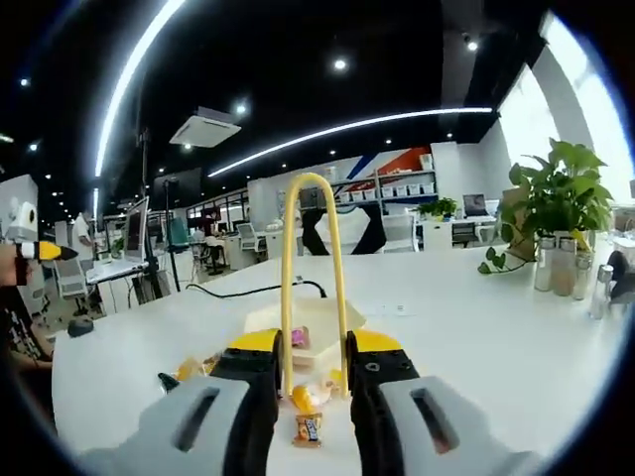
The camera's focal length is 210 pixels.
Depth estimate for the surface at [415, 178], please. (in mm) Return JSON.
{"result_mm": 4278}

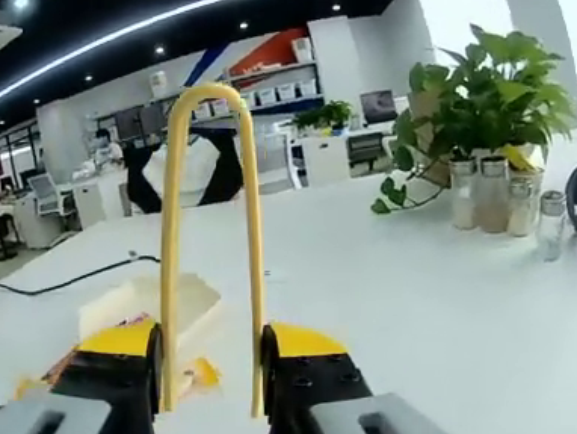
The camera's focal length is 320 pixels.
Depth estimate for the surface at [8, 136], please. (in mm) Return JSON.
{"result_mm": 3786}

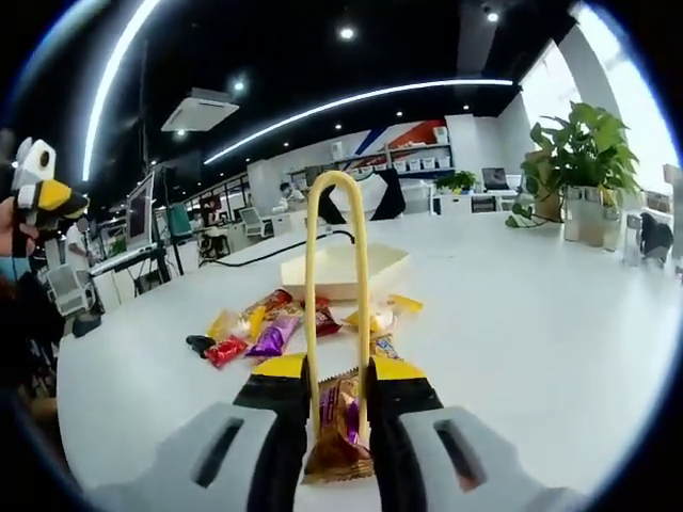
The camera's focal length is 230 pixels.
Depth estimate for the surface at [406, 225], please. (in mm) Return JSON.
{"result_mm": 798}

